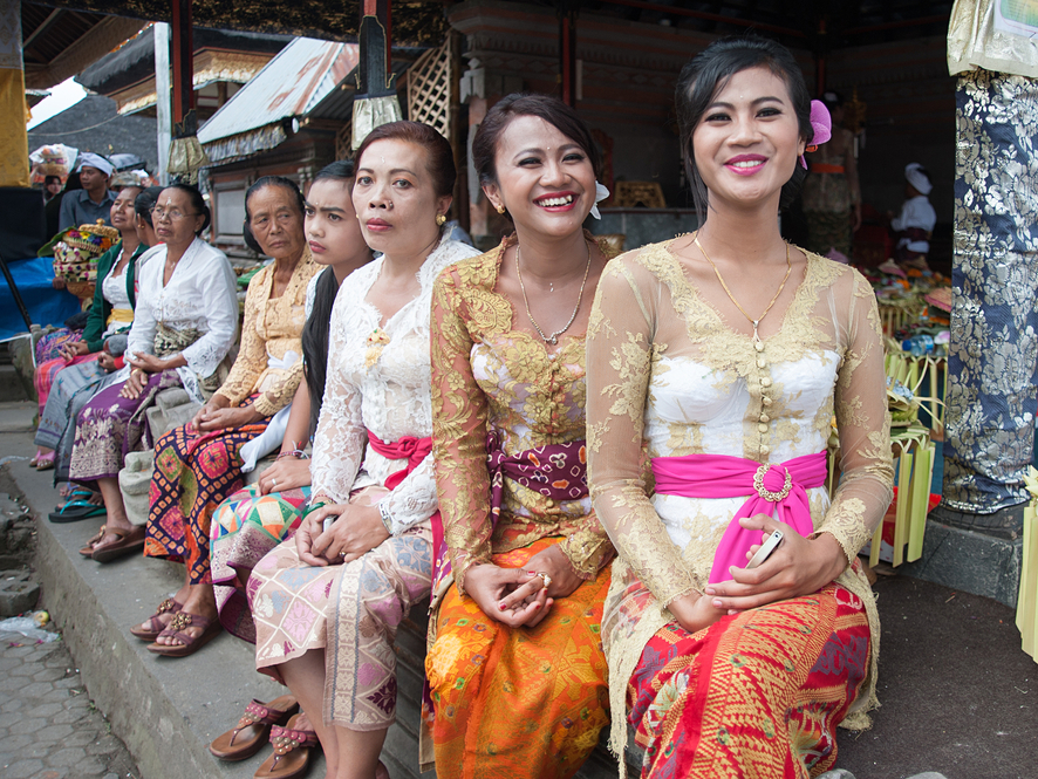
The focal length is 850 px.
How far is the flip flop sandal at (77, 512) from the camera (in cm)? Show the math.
Opposite edges: (48, 517), (103, 505)
Physical size ≈ 29.6 cm
Size in pixels = √((103 - 48)² + (517 - 505)²) = 56 px
Distance = focal length · physical size / size in pixels = 850 · 29.6 / 56 = 449.3 cm
